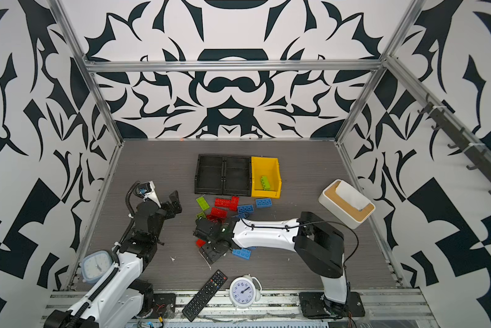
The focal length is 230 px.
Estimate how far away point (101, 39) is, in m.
0.872
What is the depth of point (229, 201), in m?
0.993
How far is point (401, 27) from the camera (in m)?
0.840
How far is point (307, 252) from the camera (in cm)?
46.7
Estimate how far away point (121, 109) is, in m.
1.134
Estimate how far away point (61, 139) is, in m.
0.840
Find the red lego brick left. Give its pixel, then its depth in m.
(221, 202), 0.985 m
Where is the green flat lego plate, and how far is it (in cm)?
(201, 201), 99.6 cm
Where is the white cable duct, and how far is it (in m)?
(319, 327), 0.721 m
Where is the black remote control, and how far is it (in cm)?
(206, 294), 76.6 cm
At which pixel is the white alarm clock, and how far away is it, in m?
(244, 291), 0.757 m
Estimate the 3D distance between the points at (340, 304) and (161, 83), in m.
1.051
